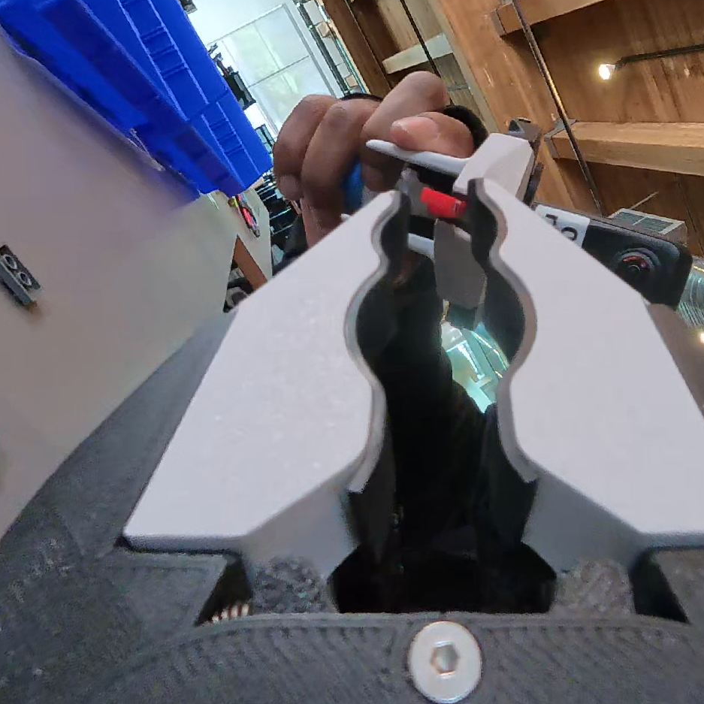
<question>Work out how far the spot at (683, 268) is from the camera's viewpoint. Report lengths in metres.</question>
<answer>0.259</answer>
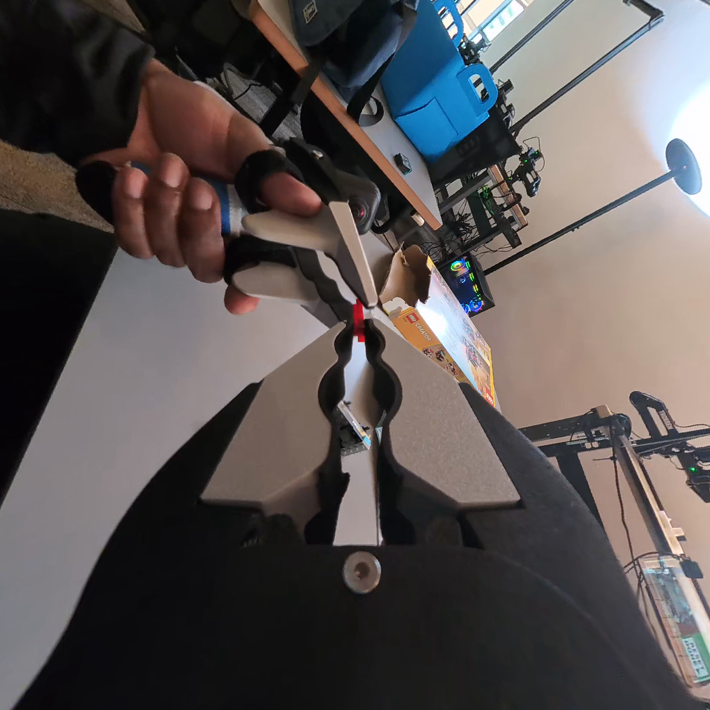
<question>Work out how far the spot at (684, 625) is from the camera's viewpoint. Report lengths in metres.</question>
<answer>0.977</answer>
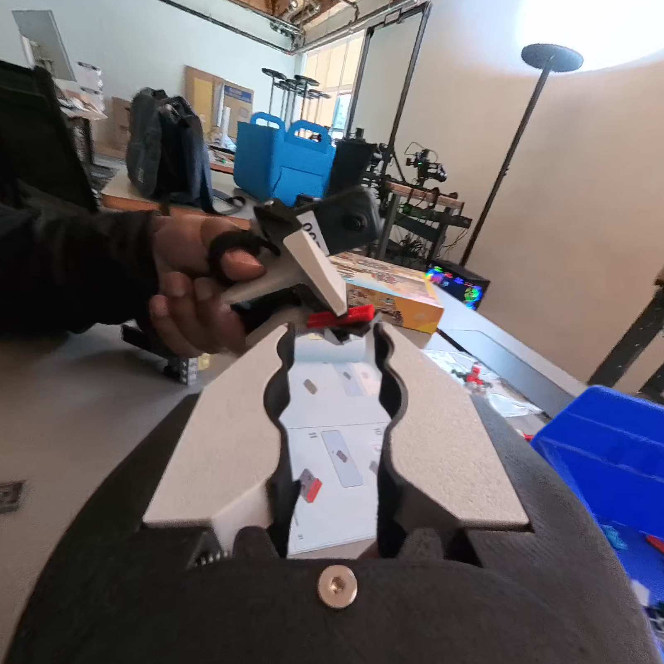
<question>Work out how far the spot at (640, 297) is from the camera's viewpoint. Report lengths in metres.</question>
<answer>2.075</answer>
